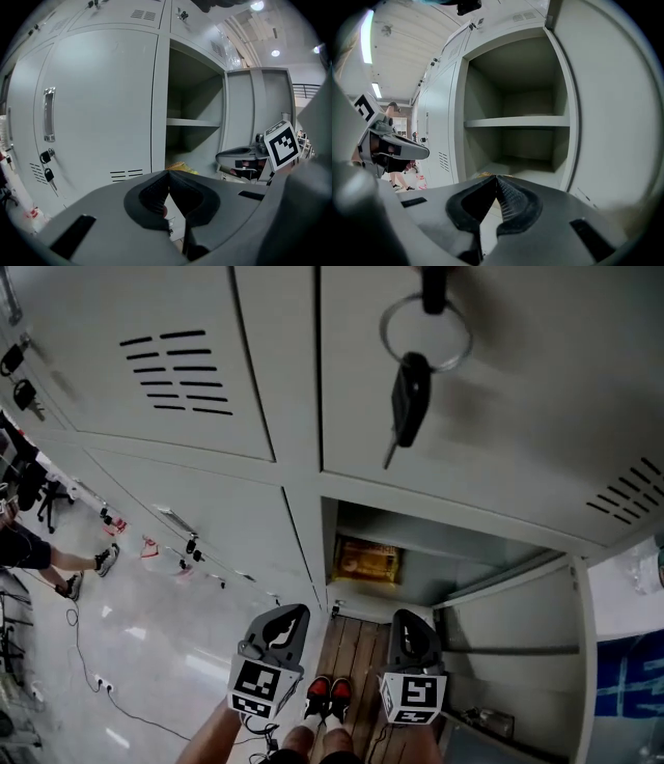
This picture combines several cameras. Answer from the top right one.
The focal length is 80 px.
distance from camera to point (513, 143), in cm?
The z-distance from the camera to point (513, 143) is 52.9 centimeters.
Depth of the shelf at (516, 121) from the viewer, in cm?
From the lens, the shelf at (516, 121) is about 17.0 centimeters away.
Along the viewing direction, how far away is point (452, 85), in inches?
The depth of point (452, 85) is 7.6 inches.
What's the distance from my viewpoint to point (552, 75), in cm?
Point (552, 75) lies at roughly 27.0 centimeters from the camera.
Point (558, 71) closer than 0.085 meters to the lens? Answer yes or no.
No.
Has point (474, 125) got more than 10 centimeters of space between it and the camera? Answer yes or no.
Yes.
